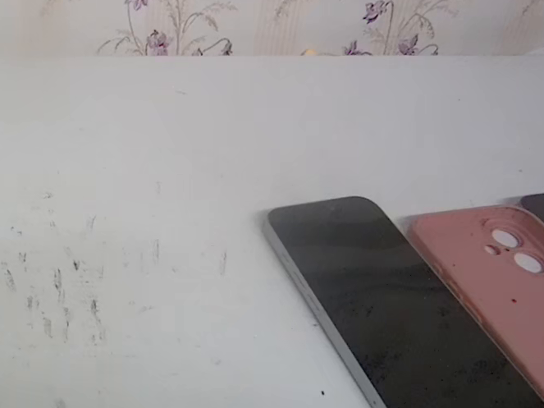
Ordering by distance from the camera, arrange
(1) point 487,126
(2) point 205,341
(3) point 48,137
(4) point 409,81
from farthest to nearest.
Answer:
(4) point 409,81 > (1) point 487,126 > (3) point 48,137 > (2) point 205,341

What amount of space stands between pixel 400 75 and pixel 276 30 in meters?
0.108

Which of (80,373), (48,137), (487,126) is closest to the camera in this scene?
(80,373)

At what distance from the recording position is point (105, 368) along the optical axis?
249 mm

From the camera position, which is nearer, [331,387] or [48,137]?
[331,387]

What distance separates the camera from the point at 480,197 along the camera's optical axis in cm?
42.4

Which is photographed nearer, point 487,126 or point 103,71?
point 103,71

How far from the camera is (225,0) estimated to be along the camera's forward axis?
50.6cm

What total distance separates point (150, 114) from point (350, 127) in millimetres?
145

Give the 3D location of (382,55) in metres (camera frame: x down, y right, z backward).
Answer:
(-0.123, 0.087, -0.554)

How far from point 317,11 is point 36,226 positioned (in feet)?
1.141

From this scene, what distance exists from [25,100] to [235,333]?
0.232 metres

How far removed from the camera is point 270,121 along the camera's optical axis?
0.436 metres

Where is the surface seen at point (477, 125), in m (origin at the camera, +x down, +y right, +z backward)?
(-0.055, 0.137, -0.490)

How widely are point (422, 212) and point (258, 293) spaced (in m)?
0.134

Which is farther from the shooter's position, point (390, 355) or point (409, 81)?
point (409, 81)

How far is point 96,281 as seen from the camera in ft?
0.926

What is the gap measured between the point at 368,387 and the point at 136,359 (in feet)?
0.338

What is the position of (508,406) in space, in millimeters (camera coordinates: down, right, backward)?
(81, 92, -295)

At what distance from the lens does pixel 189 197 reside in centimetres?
35.1

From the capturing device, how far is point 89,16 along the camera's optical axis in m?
0.461

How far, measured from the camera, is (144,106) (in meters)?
0.415

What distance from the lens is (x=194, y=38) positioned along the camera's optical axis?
0.510 meters
